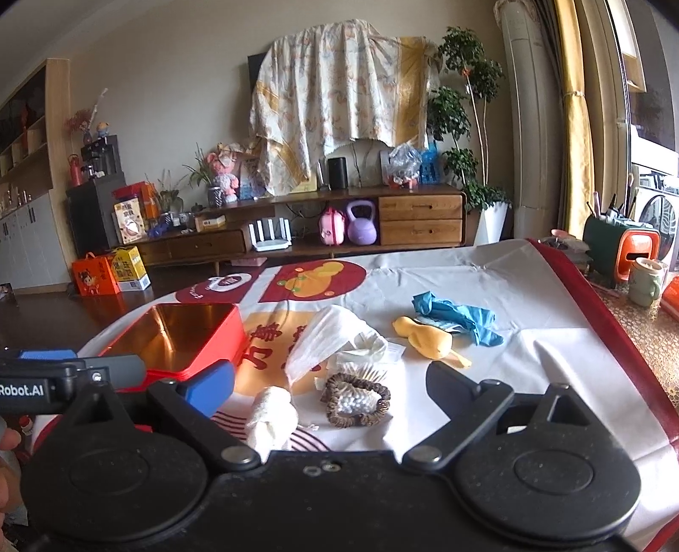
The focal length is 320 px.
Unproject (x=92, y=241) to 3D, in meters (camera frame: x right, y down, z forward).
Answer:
(-1.996, -0.305, 1.985)

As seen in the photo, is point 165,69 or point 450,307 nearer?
point 450,307

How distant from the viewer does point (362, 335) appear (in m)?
0.419

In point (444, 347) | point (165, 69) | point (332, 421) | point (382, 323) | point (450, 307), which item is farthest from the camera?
point (165, 69)

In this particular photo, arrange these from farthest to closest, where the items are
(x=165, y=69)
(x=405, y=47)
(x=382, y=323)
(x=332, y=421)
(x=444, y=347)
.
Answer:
(x=165, y=69) → (x=405, y=47) → (x=382, y=323) → (x=444, y=347) → (x=332, y=421)

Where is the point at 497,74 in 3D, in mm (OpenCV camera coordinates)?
(943, -1208, 1432)

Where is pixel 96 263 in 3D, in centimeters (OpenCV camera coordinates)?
(-184.7, -11.7, 190.3)

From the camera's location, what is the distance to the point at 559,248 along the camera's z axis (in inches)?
23.64

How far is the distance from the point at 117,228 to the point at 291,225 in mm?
1387

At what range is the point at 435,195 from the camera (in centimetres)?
173.1

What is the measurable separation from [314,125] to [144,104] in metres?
1.425

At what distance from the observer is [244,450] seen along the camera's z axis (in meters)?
0.055

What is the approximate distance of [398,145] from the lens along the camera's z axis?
6.027 feet

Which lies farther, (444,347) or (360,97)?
(360,97)

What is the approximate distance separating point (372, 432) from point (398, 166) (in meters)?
1.719

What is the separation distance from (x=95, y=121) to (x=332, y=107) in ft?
6.909

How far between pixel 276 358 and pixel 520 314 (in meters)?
0.412

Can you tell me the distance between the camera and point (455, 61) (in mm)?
1496

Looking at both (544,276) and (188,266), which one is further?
(188,266)

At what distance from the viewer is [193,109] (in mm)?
1901

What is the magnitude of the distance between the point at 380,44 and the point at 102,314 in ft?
8.376

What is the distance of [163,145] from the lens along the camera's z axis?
2.014 meters

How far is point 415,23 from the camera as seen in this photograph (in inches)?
61.10
